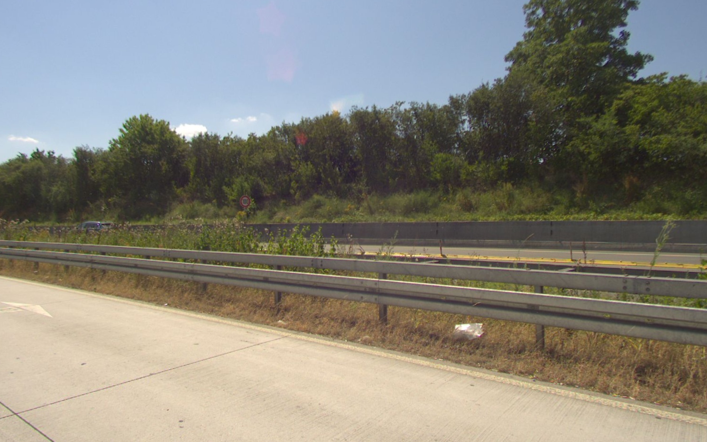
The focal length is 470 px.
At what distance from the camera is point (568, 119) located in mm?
22548

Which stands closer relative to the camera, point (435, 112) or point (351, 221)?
point (351, 221)

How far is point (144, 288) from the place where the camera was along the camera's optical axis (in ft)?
30.4

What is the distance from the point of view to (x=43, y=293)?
9577mm

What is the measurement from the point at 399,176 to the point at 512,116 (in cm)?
669

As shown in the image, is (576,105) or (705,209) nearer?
(705,209)

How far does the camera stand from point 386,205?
25115 mm

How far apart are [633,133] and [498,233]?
6406mm

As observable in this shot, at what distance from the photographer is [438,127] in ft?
91.2

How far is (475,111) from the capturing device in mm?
24975

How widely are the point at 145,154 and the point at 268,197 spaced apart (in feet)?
44.1

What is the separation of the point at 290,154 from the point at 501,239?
599 inches

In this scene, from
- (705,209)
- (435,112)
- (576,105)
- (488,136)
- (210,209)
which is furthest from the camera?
(210,209)

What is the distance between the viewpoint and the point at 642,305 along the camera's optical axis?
5747 millimetres

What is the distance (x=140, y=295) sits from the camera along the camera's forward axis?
8940 mm

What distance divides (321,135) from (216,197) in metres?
10.0

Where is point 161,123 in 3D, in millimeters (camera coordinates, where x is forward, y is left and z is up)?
(42198, 17650, 8782)

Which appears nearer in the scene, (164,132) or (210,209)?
(210,209)

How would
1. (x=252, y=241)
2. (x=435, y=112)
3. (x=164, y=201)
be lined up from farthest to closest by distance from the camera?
(x=164, y=201) → (x=435, y=112) → (x=252, y=241)

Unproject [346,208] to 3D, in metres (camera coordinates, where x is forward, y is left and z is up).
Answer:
(26.05, 0.41, 0.68)

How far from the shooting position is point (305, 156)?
3214cm

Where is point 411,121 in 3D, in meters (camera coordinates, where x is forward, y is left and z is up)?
(28.96, -3.49, 5.88)

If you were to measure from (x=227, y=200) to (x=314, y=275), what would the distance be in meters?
28.2
